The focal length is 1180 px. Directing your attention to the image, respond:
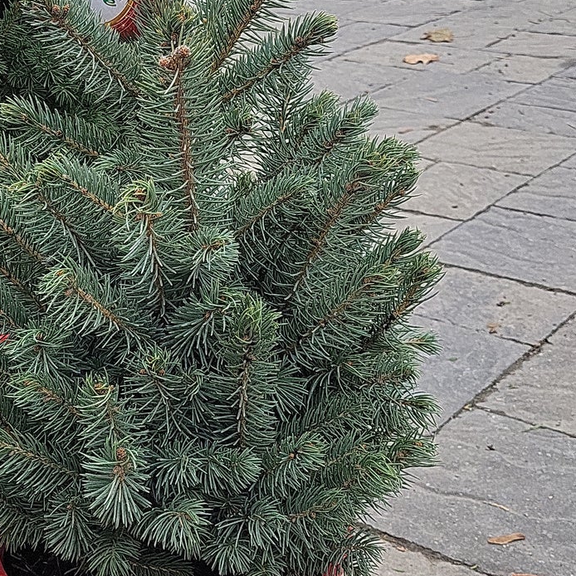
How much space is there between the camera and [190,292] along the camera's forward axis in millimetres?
1571

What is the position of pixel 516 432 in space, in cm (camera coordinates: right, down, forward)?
(58, 37, 309)

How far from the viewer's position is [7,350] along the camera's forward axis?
5.11 feet

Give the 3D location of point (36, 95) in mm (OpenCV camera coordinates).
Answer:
(-465, -358, 2150)

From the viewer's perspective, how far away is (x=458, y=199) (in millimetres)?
4561

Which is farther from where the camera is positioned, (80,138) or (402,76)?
(402,76)

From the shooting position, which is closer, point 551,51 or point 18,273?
point 18,273

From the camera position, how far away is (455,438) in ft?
10.1

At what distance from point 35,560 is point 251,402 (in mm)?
512

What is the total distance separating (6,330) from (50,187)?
0.90 feet

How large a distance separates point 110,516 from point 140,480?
70mm

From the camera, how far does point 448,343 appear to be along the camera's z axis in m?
3.53

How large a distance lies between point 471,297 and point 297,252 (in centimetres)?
220

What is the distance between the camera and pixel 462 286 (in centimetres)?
387

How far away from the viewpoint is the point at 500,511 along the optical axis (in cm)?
279

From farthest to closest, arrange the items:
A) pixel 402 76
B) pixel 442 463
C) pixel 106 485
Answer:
pixel 402 76
pixel 442 463
pixel 106 485

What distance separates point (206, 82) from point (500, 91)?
179 inches

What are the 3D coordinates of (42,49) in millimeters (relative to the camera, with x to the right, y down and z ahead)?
(-427, -416, 2017)

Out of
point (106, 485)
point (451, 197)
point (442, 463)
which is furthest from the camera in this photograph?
point (451, 197)

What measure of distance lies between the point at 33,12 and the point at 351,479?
29.7 inches

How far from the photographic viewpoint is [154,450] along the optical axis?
5.11 ft

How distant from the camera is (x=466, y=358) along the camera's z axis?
345 cm

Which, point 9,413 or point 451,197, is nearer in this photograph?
point 9,413
